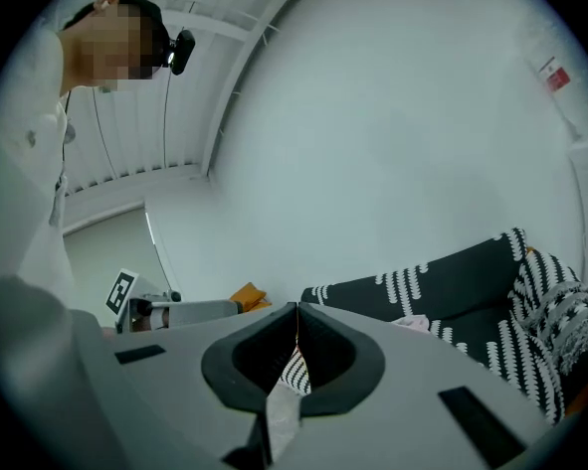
point (216, 136) depth value: 1.6 m
distance camera to point (189, 297): 1.5 m
additional distance point (333, 180) beyond point (377, 108): 0.3 m
depth at point (252, 186): 1.5 m
depth at point (378, 148): 0.6 m
point (235, 167) range from camera: 1.6 m
